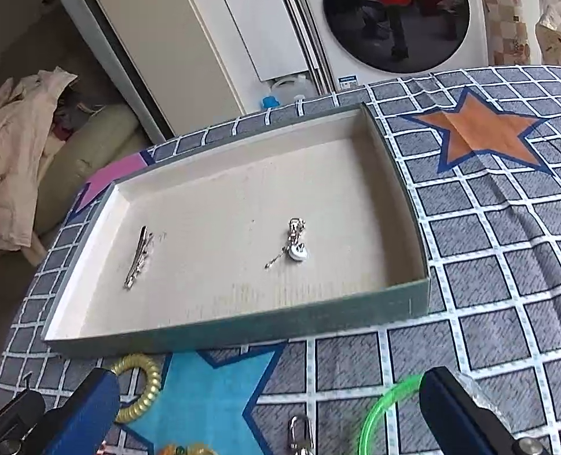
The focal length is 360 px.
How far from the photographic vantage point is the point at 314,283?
23.3cm

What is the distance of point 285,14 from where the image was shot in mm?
1096

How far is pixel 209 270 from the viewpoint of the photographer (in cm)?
27.3

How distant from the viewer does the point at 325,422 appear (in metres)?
0.167

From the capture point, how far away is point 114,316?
0.274 m

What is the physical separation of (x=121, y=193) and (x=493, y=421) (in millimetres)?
414

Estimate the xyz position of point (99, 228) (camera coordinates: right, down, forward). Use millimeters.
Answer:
(-192, -3, 345)

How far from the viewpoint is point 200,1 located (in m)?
0.872

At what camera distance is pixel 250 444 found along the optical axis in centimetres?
17.0

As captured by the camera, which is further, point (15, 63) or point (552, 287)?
point (15, 63)

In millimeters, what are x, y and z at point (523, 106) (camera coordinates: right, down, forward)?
(262, -140, 305)

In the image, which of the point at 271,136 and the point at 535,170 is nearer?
the point at 535,170

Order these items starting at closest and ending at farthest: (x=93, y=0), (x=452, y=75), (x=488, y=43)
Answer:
(x=452, y=75) < (x=93, y=0) < (x=488, y=43)

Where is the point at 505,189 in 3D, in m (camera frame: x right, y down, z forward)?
(0.173, -0.034, 0.234)

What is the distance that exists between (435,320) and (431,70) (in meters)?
1.210

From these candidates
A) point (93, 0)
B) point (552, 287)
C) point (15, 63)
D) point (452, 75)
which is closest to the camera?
point (552, 287)

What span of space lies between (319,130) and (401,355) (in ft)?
0.758

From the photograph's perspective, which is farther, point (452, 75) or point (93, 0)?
point (93, 0)

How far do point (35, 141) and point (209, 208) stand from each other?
0.943m

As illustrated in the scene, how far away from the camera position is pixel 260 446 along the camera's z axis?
16.8cm

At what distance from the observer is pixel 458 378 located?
159mm

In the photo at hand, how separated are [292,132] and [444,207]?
16.6 cm

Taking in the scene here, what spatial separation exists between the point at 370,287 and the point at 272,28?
1.201 m
